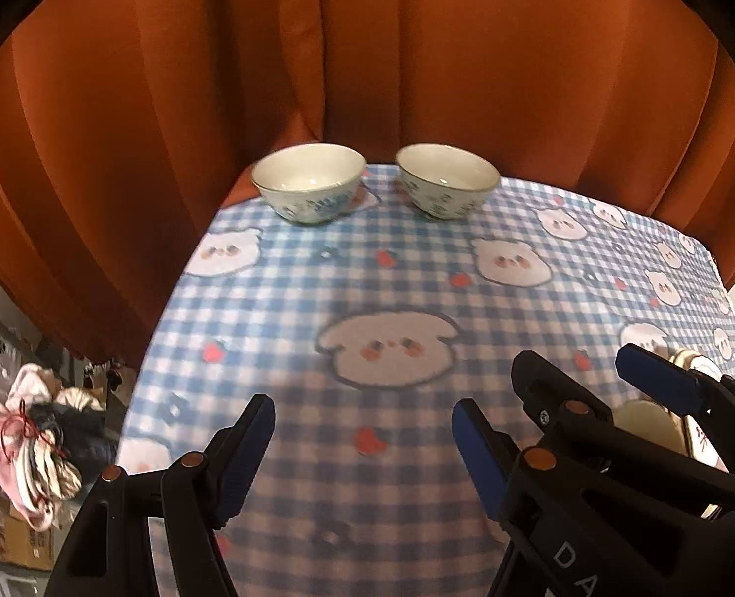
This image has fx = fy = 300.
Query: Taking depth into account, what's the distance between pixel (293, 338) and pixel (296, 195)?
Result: 13.5 cm
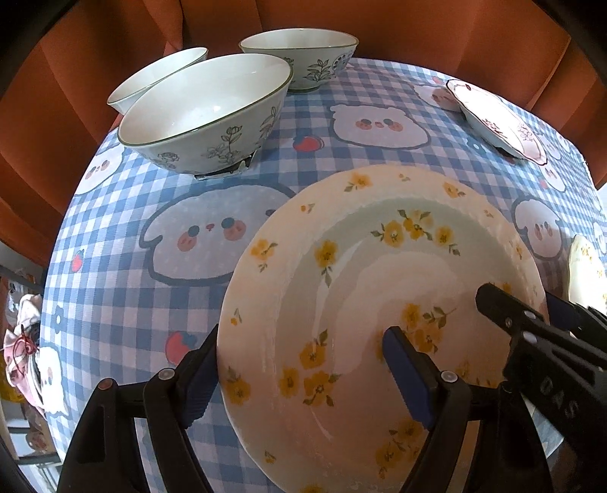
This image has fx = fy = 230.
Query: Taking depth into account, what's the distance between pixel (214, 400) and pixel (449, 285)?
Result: 15.8 cm
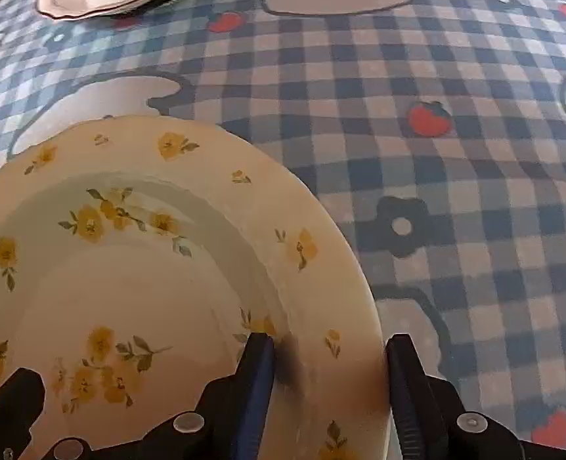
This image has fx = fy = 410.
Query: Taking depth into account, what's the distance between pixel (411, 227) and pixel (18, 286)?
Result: 16.8 cm
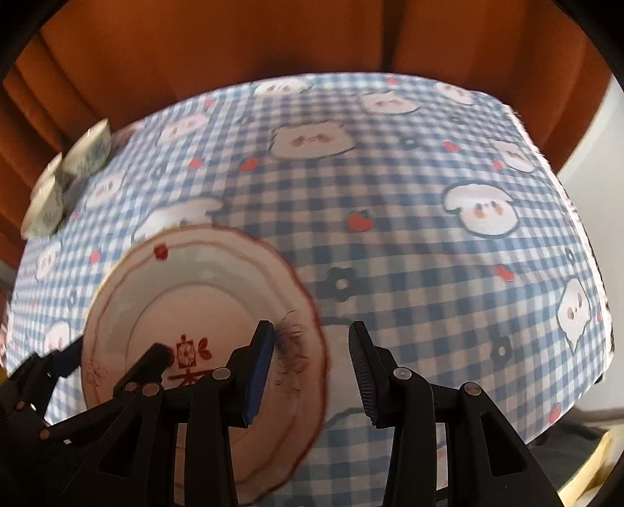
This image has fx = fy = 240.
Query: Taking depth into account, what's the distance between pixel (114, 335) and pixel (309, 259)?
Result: 16.2 cm
